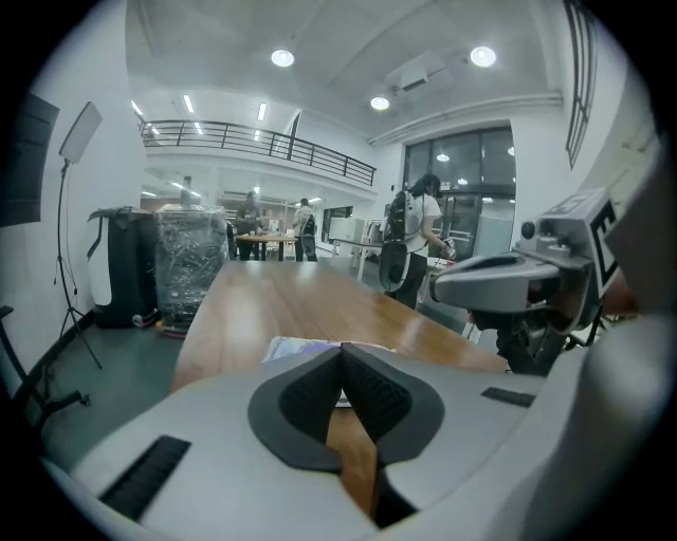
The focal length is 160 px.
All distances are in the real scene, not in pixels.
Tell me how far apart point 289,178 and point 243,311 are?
4.507 m

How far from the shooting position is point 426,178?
1.218 metres

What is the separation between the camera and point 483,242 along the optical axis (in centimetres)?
314.5

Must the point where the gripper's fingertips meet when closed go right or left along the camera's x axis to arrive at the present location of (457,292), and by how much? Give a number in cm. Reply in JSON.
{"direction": "right", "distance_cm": 8.3}

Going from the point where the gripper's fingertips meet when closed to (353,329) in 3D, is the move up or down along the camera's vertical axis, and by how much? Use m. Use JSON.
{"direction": "down", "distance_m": 0.082}

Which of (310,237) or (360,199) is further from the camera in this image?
(360,199)

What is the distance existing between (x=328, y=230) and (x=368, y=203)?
7.507 feet

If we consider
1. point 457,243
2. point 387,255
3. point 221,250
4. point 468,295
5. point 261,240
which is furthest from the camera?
point 457,243

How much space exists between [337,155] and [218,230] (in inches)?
200.16

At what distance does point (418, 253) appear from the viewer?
1230 millimetres

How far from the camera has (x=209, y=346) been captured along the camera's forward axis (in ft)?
0.674

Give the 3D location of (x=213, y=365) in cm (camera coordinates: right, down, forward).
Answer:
(-18.5, 14.1, 17.4)

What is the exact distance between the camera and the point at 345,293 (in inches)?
21.71

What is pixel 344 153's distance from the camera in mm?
4799

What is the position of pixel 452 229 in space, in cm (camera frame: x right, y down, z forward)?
(308.7, -107.5, 379.1)

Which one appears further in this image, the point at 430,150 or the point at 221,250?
the point at 430,150

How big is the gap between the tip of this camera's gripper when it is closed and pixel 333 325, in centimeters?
24.8

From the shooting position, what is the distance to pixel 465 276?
10.3cm

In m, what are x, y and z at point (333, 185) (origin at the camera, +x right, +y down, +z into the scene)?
(-0.193, -2.617, 4.647)

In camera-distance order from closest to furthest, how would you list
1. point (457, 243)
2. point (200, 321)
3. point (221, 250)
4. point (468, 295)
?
point (468, 295)
point (200, 321)
point (221, 250)
point (457, 243)

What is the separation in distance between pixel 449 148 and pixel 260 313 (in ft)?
19.315

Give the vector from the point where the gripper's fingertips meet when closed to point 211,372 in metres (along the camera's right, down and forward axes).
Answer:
(-0.187, 0.091, 0.051)

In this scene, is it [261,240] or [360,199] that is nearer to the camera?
[261,240]

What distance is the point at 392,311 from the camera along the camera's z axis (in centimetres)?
45.6

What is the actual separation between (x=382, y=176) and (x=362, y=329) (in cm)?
633.1

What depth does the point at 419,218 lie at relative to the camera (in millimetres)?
1184

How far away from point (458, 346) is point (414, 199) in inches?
48.76
